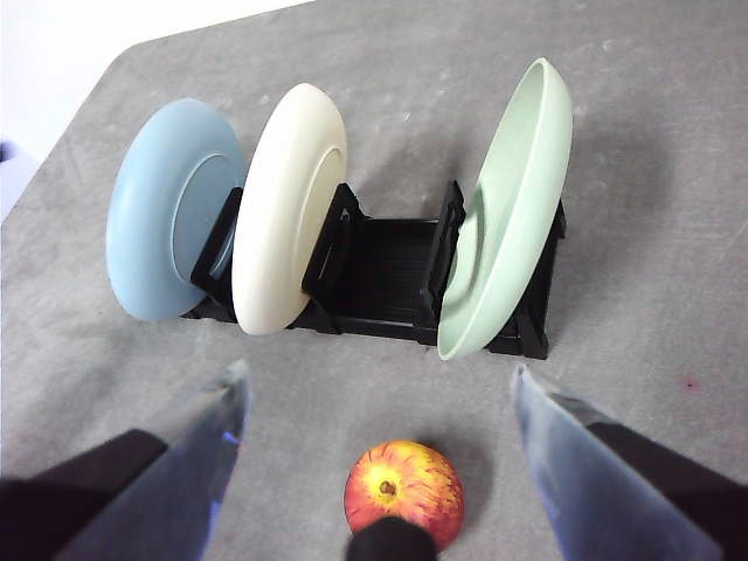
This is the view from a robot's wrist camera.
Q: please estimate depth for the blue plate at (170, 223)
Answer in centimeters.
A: 41.6cm
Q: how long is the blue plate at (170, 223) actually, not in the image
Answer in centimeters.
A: 18.6cm
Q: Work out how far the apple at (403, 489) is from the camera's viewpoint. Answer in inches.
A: 12.4in
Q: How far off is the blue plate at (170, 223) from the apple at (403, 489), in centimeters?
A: 26.7cm
